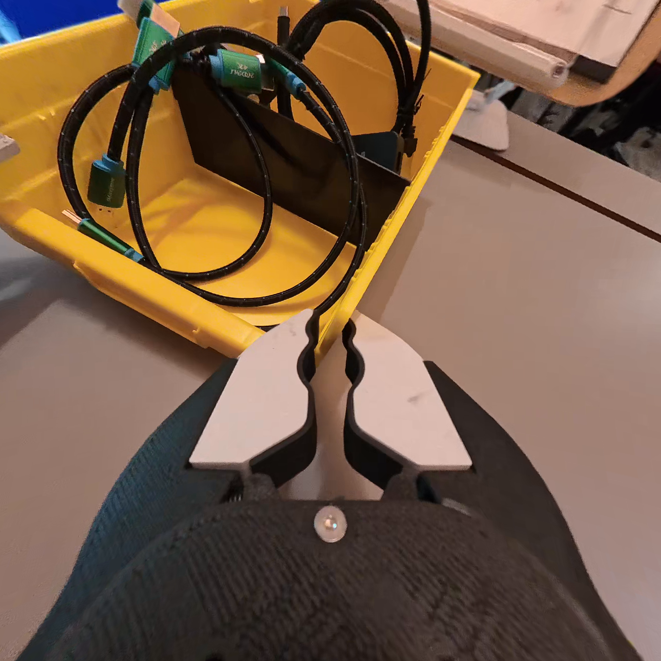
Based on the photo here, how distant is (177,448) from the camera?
0.067 meters

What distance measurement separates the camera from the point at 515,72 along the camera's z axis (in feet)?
0.950

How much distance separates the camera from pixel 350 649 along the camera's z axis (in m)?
0.037

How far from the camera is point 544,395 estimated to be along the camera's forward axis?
0.224 m

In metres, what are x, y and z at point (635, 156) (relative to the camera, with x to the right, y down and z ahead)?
(2.470, -1.415, 2.250)

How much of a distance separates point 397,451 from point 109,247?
19.7cm

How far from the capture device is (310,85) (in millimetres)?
160

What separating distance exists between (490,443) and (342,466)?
124 mm

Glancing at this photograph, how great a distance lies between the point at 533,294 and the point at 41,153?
15.42 inches

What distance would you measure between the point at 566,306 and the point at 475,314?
0.108 m

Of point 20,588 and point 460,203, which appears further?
point 460,203

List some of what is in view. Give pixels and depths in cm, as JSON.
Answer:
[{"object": "grey table", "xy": [518, 321], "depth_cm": 25.5}, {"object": "switch", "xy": [379, 150], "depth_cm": 22.5}]

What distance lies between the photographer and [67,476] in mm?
146

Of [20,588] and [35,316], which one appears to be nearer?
[20,588]

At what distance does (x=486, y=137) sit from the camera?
1.309 ft

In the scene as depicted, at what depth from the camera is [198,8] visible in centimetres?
20.1

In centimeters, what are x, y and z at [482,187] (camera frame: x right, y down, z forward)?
(19.0, -17.8, 34.6)

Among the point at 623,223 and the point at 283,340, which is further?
the point at 623,223
